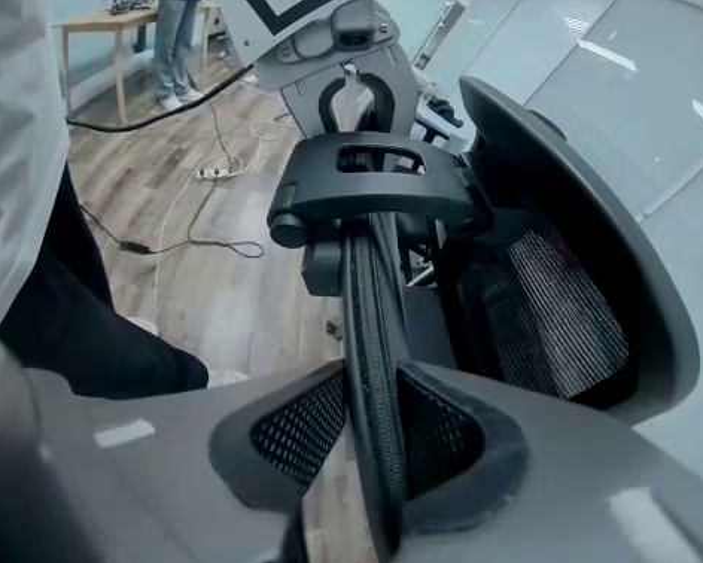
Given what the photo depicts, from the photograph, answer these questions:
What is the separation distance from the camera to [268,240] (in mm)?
1233

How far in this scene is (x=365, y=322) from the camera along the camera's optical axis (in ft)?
0.379

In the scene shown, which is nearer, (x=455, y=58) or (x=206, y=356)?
(x=206, y=356)

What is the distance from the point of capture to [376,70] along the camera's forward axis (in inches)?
4.82

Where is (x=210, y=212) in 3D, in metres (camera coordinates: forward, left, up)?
(1.154, 0.807, 0.374)

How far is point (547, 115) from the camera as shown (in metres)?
0.878

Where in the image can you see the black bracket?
(373, 185)

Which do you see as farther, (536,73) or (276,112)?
(276,112)

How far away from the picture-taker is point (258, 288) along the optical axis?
1101mm

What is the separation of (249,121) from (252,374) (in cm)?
194.5

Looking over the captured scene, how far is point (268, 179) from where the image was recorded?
142.1cm

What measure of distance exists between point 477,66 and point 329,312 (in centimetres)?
274.0

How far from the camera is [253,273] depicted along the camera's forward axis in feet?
3.682

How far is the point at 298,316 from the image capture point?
112.1 cm

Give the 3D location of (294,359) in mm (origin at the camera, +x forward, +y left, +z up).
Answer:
(1023, 267, -362)

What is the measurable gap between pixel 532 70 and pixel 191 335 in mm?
2699

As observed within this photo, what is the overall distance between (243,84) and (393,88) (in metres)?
2.921

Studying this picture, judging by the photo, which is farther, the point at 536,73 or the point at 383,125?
the point at 536,73
